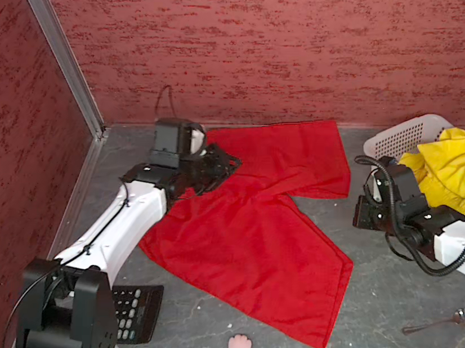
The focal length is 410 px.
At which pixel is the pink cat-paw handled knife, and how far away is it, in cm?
(239, 346), 81.3 cm
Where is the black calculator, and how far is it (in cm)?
(141, 303), 86.3 cm
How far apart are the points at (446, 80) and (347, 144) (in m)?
0.328
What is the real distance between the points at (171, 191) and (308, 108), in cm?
67.5
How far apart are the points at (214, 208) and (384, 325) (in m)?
0.482
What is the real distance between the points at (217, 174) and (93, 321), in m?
0.379
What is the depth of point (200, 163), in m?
0.760
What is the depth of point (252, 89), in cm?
116.1
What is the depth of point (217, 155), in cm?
77.6
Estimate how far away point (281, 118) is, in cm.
125.8
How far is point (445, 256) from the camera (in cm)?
60.3
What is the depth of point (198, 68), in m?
1.102
